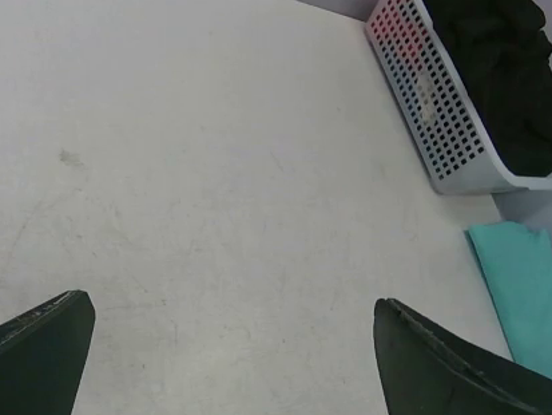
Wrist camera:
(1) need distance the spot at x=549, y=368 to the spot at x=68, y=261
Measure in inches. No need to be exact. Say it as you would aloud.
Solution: twenty-four inches
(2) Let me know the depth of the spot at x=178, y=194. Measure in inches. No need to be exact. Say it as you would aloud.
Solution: eighteen inches
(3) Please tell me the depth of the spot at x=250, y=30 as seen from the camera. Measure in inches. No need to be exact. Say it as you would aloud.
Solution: twenty-four inches
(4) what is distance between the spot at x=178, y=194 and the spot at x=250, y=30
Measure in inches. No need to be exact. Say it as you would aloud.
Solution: ten inches
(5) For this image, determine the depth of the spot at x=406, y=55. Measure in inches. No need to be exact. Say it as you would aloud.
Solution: twenty-eight inches
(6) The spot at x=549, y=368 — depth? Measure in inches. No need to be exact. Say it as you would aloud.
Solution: twenty-six inches
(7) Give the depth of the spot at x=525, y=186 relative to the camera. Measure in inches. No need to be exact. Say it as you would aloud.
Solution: twenty-five inches
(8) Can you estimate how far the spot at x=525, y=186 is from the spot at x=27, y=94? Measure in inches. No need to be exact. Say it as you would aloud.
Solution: twenty-one inches
